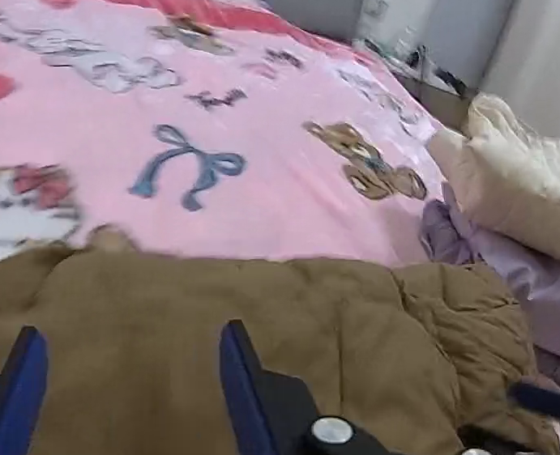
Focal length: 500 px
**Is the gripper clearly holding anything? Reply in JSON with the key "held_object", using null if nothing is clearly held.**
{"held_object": null}

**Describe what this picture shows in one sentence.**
A gripper with blue fingers is over a brown, padded-looking fabric item on a bed with a pink blanket printed with bows and cartoon figures, with cream and purple fabric piled to the right.

**The pink cartoon-print blanket seen at (194, 129) and the point at (470, 43): distance? Reply in plain English.**
114.5 inches or so.

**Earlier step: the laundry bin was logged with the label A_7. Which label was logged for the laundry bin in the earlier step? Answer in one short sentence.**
The laundry bin was logged with the label A_7.

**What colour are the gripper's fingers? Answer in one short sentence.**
The gripper's fingers are blue.

**Are the camera and the point at (470, 43) less than 200 inches apart? Write 1 for yes and 0 for no.**
1

**Camera-to-point at (70, 21) range? Reply in plain English.**
It's 35.4 inches away.

**Of the pink cartoon-print blanket seen at (194, 129) and the point at (197, 244), which one is farther from the camera? Reply in plain English.**
That would be the pink cartoon-print blanket seen at (194, 129).

